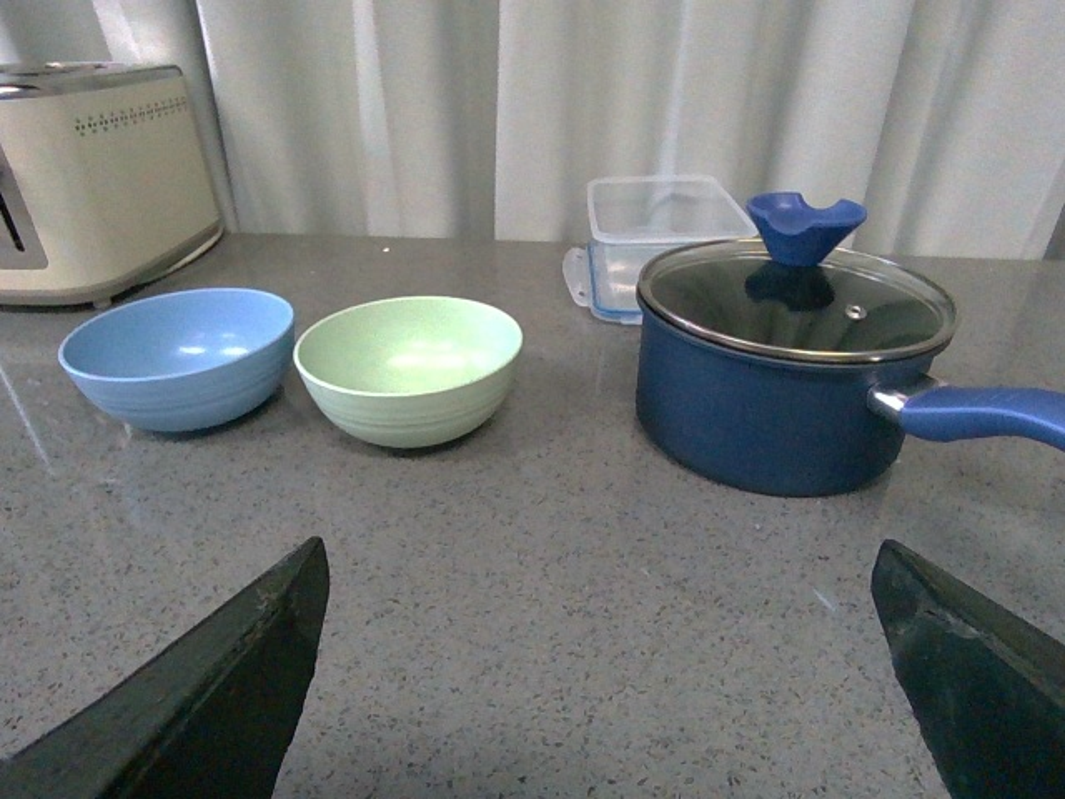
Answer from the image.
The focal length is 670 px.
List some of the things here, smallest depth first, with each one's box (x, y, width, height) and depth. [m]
blue cooking pot: [636, 238, 429, 258]; 0.308 m
green bowl: [295, 296, 228, 152]; 0.440 m
blue bowl: [58, 288, 237, 145]; 0.451 m
beige toaster: [0, 63, 223, 243]; 0.544 m
white curtain: [0, 0, 1065, 258]; 0.693 m
clear plastic container: [584, 175, 173, 148]; 0.715 m

